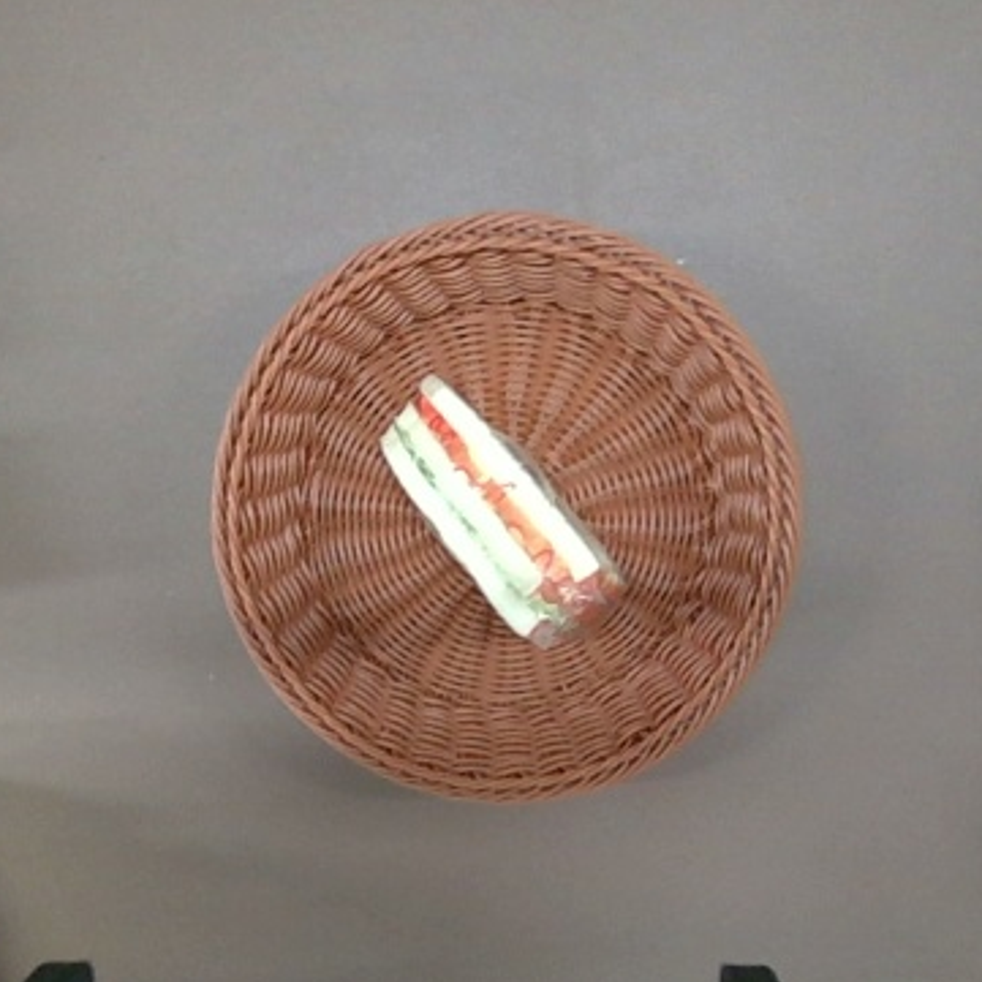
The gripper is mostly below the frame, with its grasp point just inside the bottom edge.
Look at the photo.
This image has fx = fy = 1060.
the round reddish-brown basket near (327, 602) forward distance from tips along the approach axis - 17 inches.
gripper centering move for the round reddish-brown basket - Left by 3 inches and up by 0 inches.
